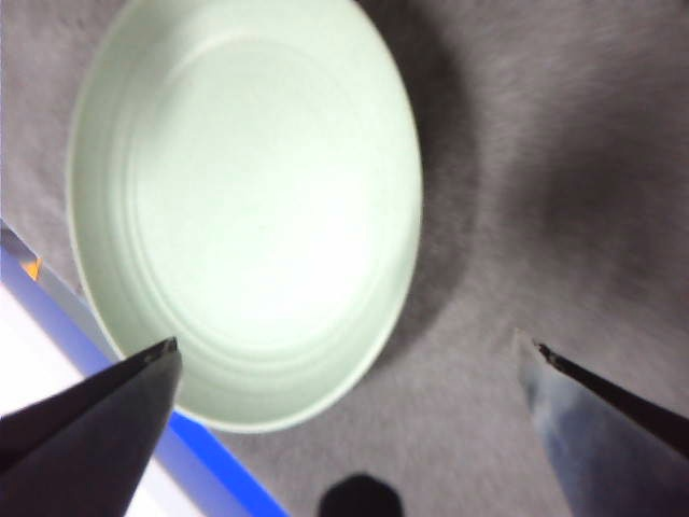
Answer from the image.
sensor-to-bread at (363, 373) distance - Not in this picture.
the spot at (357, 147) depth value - 190 mm.
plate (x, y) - (236, 205)
